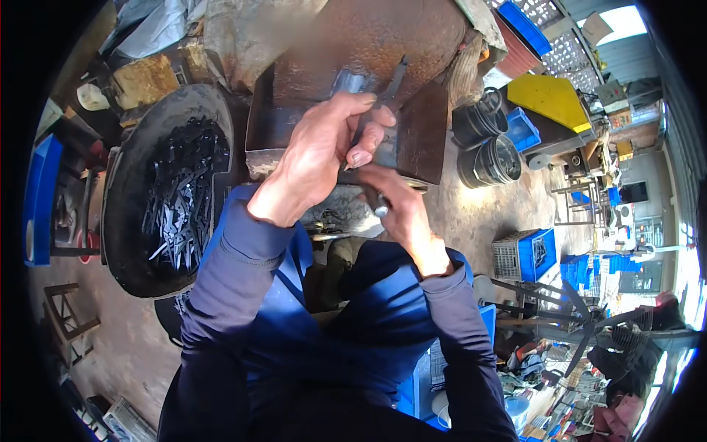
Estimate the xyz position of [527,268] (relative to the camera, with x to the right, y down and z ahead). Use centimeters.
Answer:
(127.6, 32.4, 149.3)

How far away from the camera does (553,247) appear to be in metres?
1.65

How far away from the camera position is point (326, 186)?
22.2cm

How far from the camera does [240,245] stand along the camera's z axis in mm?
190

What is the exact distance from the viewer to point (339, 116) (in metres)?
0.17

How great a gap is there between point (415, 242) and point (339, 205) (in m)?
0.28

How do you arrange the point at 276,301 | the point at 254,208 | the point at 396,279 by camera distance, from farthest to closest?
the point at 396,279
the point at 276,301
the point at 254,208

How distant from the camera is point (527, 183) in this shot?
2314 millimetres

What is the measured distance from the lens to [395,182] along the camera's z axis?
0.31 meters

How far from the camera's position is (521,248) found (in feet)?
5.04

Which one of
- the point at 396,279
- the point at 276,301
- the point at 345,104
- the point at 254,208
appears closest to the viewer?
the point at 345,104

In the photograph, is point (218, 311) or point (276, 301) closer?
point (218, 311)

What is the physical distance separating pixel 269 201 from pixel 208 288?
12.2 centimetres

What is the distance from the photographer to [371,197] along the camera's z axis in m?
0.31

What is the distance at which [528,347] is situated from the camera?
1.37 meters

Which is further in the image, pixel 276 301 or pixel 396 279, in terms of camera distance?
pixel 396 279

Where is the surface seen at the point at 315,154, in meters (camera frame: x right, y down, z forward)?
(-0.045, -0.060, 0.174)

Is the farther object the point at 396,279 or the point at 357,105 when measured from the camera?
the point at 396,279

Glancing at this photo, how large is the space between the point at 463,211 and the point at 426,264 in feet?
5.13

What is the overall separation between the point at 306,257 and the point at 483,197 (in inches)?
75.99

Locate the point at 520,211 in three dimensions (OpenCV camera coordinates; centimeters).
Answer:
(171.0, -19.8, 216.3)

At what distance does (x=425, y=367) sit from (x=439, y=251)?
57.8cm

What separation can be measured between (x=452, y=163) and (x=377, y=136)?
1698 mm
